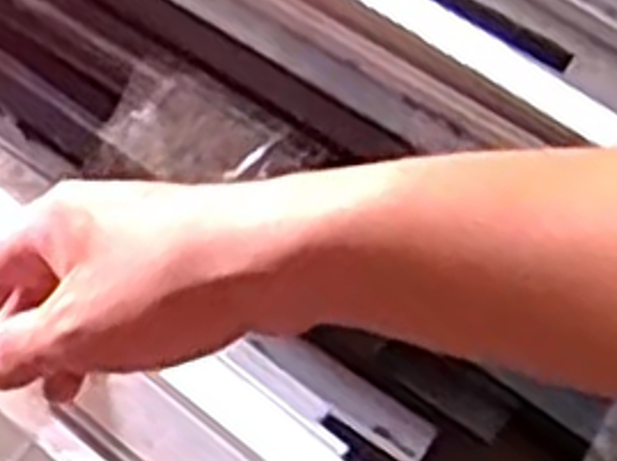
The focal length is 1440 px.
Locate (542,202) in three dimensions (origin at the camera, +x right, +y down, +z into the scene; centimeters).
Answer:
(6.6, -0.8, 41.3)

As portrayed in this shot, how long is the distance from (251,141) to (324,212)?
0.894ft

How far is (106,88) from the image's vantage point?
723 millimetres

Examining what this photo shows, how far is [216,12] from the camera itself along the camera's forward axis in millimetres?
707

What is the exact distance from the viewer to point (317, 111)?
704mm

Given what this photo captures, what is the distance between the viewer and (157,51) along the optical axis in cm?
72.2

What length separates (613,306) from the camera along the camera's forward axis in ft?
1.313

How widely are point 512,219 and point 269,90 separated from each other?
1.028ft

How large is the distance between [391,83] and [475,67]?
0.136 feet

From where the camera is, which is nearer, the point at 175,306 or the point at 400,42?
the point at 175,306

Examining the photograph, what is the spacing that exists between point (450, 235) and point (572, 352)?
47mm

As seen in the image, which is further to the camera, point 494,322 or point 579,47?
point 579,47

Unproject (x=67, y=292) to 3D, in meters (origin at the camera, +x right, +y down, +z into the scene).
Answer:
(-0.079, 0.020, 0.466)

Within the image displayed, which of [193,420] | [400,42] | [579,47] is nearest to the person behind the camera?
[193,420]

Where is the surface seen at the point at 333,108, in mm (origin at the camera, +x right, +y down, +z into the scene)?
(12, -59, 698)

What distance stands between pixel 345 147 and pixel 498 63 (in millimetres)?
84

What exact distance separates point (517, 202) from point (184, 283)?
0.342 ft

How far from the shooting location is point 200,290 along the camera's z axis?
44.5 cm

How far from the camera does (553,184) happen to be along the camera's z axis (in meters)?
0.417

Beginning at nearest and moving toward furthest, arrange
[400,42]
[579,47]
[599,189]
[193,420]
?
[599,189] → [193,420] → [400,42] → [579,47]

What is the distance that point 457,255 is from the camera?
1.369 feet

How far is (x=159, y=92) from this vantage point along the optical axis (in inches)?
28.19

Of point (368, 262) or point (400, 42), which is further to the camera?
point (400, 42)
